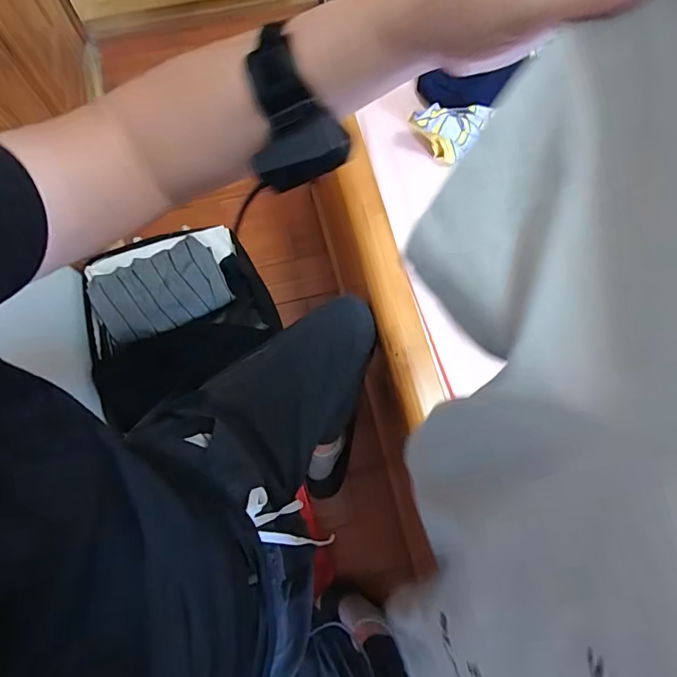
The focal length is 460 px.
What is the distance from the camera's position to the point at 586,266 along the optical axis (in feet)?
0.650

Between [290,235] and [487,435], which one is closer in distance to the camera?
[487,435]

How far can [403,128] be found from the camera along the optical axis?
85.1 cm

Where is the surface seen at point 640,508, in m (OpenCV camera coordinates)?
(0.113, 0.064, 0.173)

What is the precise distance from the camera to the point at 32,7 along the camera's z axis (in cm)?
110.1

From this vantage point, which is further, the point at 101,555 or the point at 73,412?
the point at 73,412

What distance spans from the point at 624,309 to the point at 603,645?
5.40 inches

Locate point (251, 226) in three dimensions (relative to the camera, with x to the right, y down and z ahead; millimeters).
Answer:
(-242, -311, 1291)

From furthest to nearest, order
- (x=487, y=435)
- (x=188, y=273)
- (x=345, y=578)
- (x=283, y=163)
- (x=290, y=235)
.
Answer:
(x=290, y=235) → (x=345, y=578) → (x=188, y=273) → (x=283, y=163) → (x=487, y=435)

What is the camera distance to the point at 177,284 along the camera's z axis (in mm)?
986

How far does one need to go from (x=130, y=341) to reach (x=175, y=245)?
0.240 m

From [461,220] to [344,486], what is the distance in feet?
3.309

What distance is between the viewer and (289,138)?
1.029 ft

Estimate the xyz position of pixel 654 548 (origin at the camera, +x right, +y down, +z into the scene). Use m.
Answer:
(0.114, 0.076, 0.168)

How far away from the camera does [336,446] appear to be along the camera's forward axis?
3.292 feet

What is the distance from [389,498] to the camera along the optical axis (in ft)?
3.654

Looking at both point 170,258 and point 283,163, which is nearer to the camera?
point 283,163

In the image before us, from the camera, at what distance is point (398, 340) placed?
0.729 meters

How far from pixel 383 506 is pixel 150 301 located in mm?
715

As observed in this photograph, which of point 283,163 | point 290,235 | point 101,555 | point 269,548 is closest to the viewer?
point 101,555

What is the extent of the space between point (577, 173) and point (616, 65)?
0.046 metres

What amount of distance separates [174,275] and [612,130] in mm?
924

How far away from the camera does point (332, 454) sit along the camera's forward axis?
1.016 m
